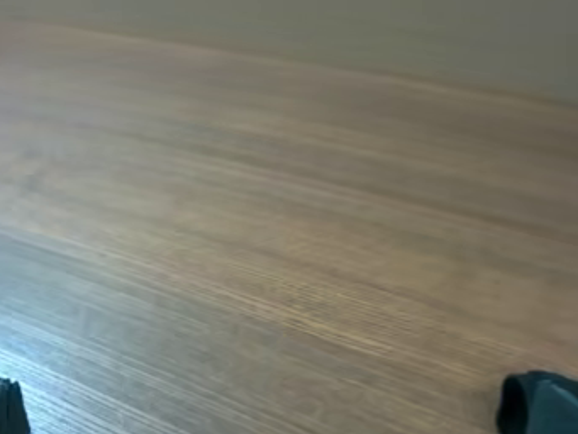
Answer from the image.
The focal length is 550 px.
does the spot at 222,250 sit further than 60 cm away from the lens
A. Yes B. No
B

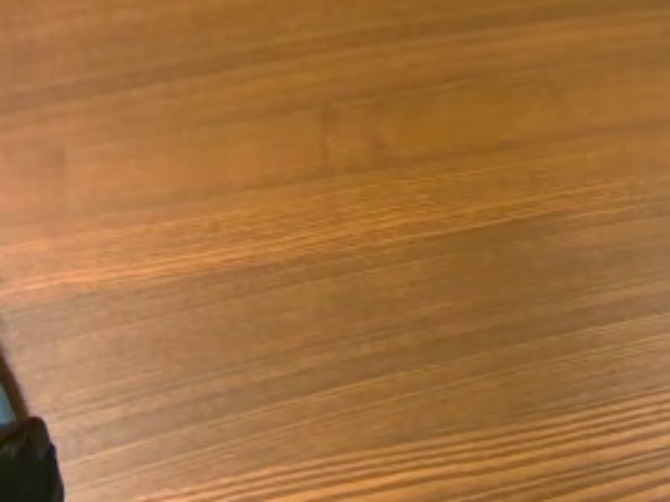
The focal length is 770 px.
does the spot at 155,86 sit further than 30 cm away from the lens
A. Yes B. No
A

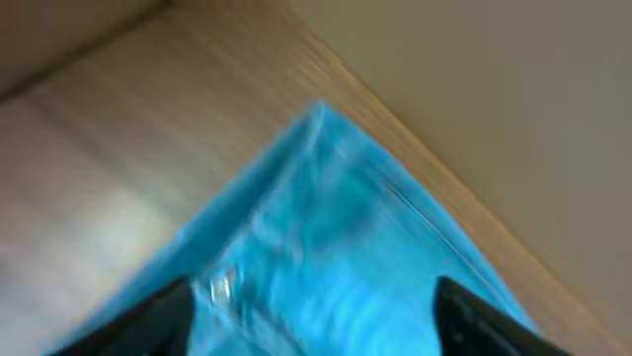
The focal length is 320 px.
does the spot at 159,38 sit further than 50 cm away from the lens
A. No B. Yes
A

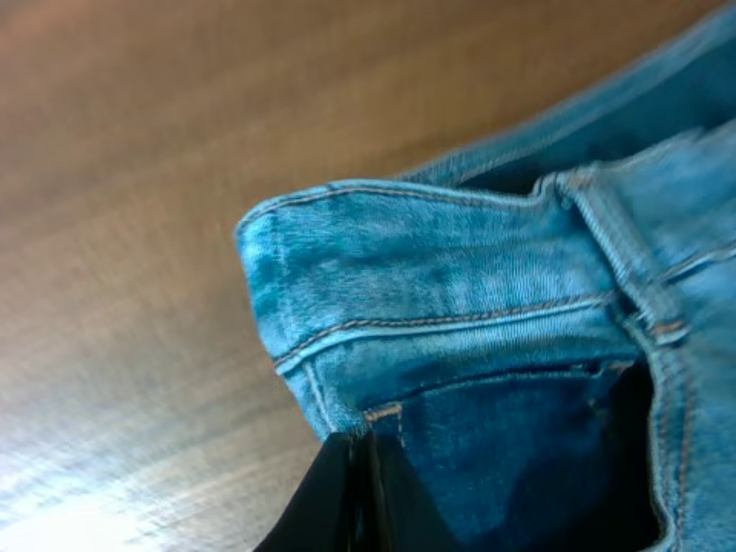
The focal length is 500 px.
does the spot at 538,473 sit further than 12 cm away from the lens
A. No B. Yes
B

